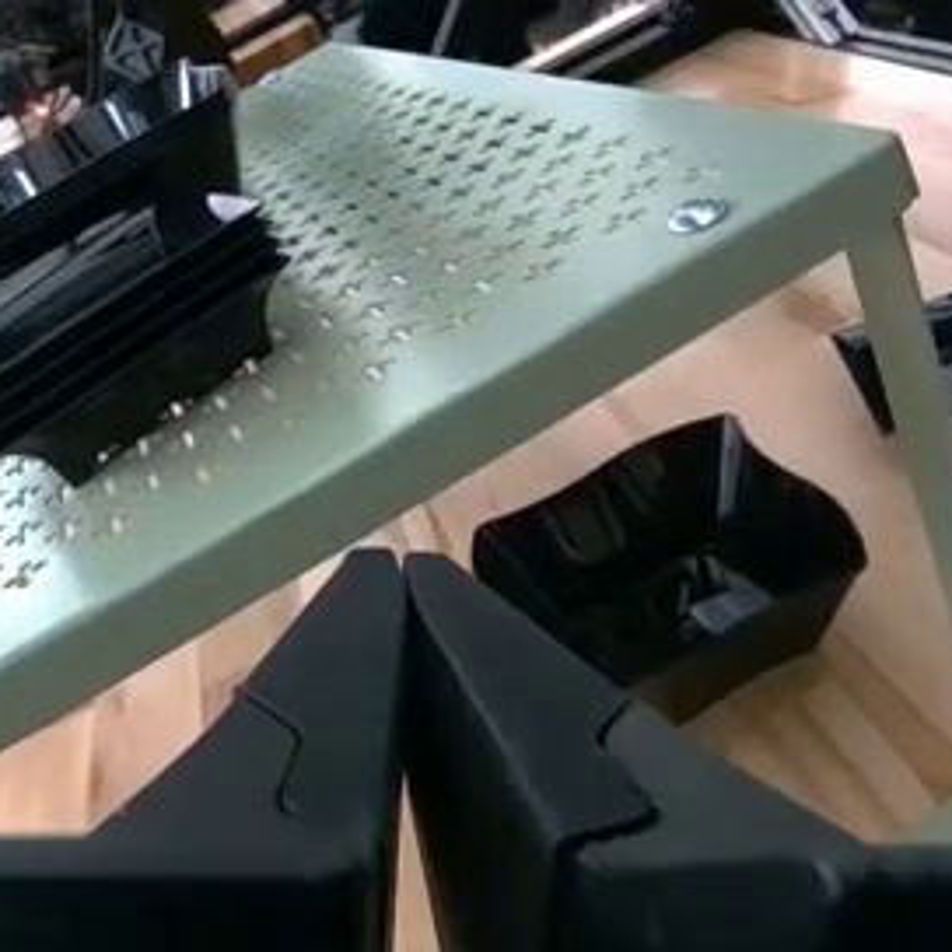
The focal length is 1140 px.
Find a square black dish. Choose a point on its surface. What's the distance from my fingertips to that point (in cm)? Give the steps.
Where the fingertips would meet: at (418, 615), depth: about 11.0 cm
Square black dish: at (680, 565), depth: about 33.3 cm
Ahead = object depth - fingertip depth = 33.3 - 11.0 = 22.3 cm
Right of the fingertips: about 9.8 cm
Down from the fingertips: about 2.5 cm
Straight-line distance = sqrt(ahead^2 + right^2 + down^2) = sqrt(22.3^2 + 9.8^2 + 2.5^2) = 24.5 cm
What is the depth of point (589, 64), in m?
0.777
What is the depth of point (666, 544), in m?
0.336
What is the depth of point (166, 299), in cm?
20.7
